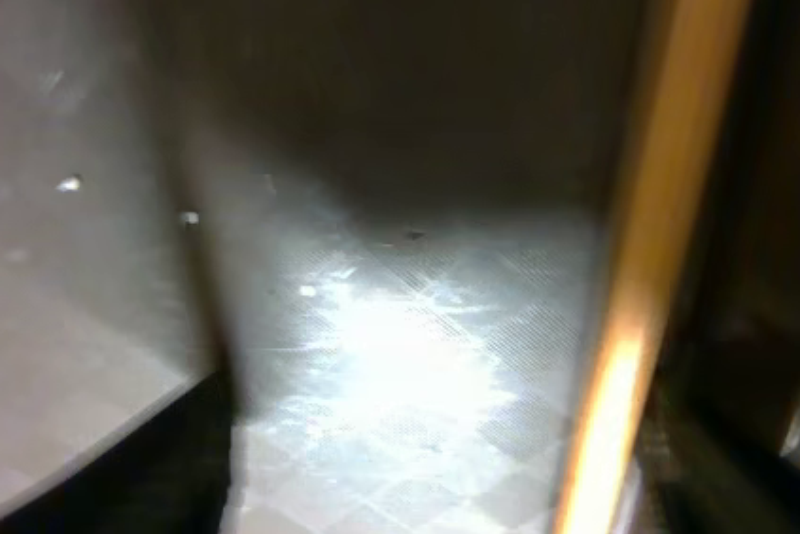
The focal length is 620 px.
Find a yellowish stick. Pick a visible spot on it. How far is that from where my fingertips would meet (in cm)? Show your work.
Where the fingertips would meet: pixel (420, 419), depth ≈ 9.5 cm
Yellowish stick: pixel (676, 141), depth ≈ 7.5 cm
Forward = object depth − fingertip depth = 7.5 − 9.5 = -2.0 cm
Right of the fingertips ≈ 3.1 cm
Down from the fingertips ≈ -4.1 cm
Total distance = √(forward² + right² + down²) = √((-2.0)² + 3.1² + (-4.1)²) = 5.5 cm
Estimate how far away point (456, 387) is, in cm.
9.7
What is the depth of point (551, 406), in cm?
9.8
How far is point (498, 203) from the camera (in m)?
0.082
